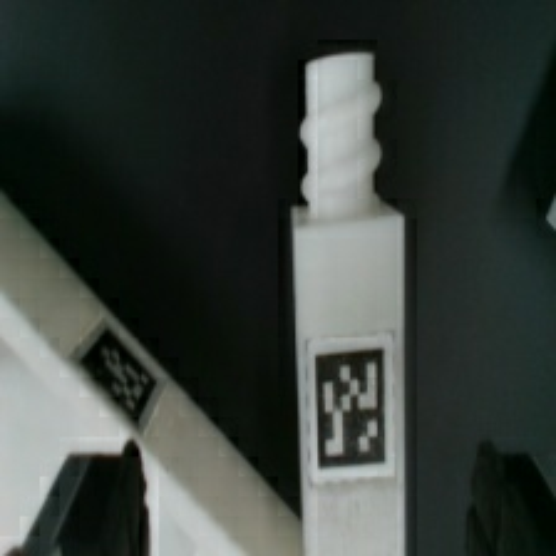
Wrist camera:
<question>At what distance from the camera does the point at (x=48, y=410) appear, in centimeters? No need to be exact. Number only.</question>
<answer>14</answer>
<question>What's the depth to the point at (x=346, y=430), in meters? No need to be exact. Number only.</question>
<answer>0.12</answer>
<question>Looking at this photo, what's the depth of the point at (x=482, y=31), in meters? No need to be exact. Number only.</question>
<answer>0.13</answer>
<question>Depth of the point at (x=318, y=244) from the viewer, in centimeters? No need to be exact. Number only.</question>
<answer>11</answer>
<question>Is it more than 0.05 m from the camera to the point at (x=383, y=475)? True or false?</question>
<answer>True</answer>
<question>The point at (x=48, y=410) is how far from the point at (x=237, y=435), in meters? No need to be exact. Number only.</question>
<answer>0.07</answer>
